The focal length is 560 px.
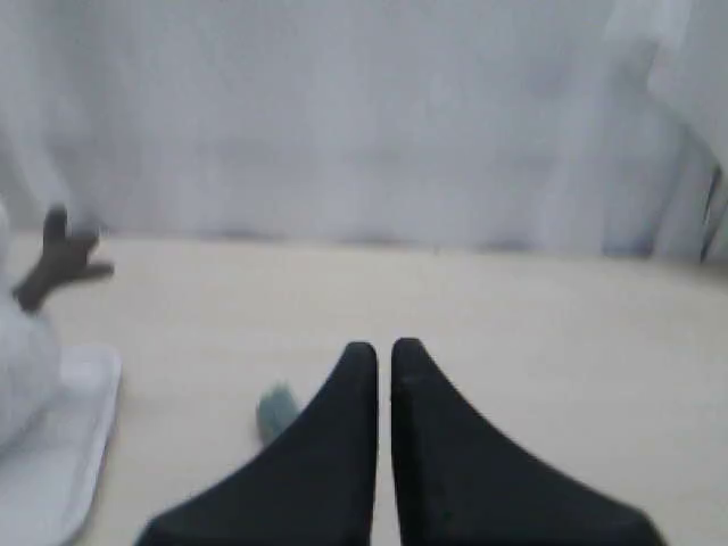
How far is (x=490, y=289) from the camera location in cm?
64.6

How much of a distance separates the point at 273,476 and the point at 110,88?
68.4cm

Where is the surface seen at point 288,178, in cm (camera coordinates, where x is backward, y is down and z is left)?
(-67.7, -8.8, 9.0)

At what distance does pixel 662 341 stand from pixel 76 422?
0.530m

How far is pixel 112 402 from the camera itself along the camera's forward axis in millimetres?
440

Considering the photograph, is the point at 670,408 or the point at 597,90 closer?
the point at 670,408

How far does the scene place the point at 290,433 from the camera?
80 mm

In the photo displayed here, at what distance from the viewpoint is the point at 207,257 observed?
698 mm

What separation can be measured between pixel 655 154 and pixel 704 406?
28.5 centimetres

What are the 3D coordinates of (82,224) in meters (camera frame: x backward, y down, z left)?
(-0.726, -0.033, 0.360)

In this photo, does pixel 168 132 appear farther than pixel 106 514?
Yes

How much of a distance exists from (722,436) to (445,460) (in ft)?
1.535

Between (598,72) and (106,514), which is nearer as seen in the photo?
(106,514)

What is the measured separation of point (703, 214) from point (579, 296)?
17.6cm

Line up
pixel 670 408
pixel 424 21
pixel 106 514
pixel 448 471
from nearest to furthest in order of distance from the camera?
pixel 448 471, pixel 106 514, pixel 670 408, pixel 424 21

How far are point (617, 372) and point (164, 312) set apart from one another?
1.437ft

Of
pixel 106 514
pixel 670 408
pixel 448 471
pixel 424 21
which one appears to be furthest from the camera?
pixel 424 21

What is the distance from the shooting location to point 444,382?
9.5 centimetres

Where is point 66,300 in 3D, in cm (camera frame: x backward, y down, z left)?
(-58.0, 5.2, 30.3)

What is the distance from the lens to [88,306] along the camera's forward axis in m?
0.572

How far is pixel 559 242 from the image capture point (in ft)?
2.243

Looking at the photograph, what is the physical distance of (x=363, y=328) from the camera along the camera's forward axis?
56.5 centimetres

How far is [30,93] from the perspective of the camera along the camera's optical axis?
0.658m
